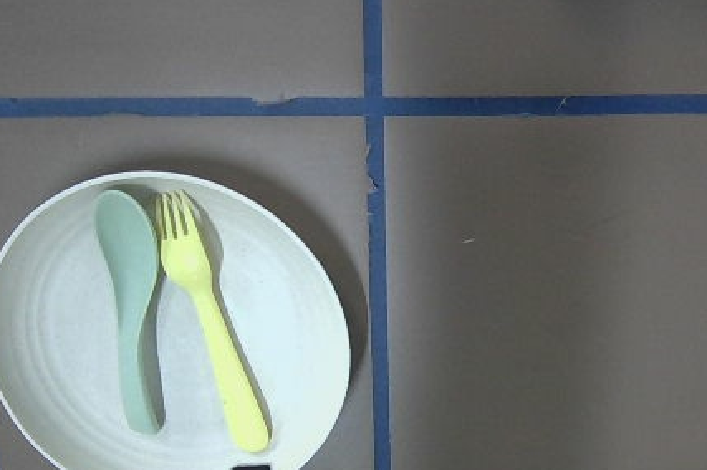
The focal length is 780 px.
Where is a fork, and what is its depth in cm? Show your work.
Pixel: (182, 255)
Endpoints: (162, 193), (251, 450)
Size in the image = √((251 − 162)² + (450 − 193)²) = 272 px
Actual size ≈ 15.5 cm
Depth = focal length × actual size ÷ size in the image = 780 × 15.5 ÷ 272 = 44.4 cm
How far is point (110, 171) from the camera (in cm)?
41.8
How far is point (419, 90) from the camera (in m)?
0.406
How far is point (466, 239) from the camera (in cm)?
43.2
